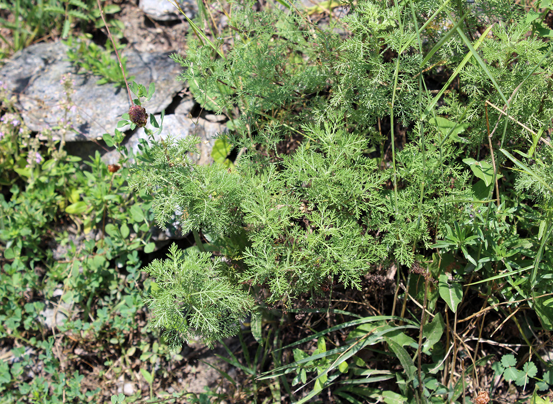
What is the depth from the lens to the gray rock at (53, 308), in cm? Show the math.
Edges: (68, 293), (46, 324)
Actual span across the view ≈ 28.8 cm
Apparent span = √((68 − 46)² + (324 − 293)²) = 38 px
Focal length ≈ 390 px
Distance from the camera = focal length × actual span / apparent span = 390 × 28.8 / 38 = 295.6 cm
